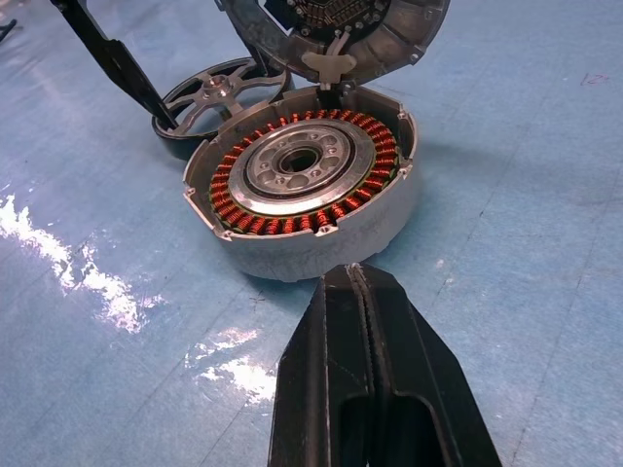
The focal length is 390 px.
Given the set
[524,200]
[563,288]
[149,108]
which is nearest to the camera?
[563,288]

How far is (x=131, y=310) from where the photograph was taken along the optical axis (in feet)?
0.560

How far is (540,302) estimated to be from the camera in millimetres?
127

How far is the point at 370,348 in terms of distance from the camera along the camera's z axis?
6.8 centimetres

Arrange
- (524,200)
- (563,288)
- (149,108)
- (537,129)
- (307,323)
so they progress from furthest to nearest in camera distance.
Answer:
(149,108), (537,129), (524,200), (563,288), (307,323)

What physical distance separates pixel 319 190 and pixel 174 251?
0.278 feet

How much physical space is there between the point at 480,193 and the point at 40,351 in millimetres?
204

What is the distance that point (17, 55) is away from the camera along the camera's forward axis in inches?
20.06

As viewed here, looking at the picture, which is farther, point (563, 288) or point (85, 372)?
point (85, 372)

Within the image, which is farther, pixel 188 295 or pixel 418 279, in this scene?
pixel 188 295

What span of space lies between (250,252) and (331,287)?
0.060 meters

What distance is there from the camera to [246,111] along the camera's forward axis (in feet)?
0.623

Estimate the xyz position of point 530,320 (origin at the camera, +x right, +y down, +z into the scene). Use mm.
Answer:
(72, 28, 124)

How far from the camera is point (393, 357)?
6.5cm

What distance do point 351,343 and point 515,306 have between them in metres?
0.086

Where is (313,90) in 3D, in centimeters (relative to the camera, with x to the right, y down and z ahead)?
(0.3, -6.9, 18.5)

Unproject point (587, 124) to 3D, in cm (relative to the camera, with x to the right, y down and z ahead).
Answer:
(12.5, -5.0, 17.1)

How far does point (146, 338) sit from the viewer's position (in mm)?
159

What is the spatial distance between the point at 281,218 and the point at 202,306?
5.3 cm

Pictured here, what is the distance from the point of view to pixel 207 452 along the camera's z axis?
0.405ft

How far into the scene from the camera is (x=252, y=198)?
0.508ft

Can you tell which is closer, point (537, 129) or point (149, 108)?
point (537, 129)

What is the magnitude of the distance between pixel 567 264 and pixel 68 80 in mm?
457
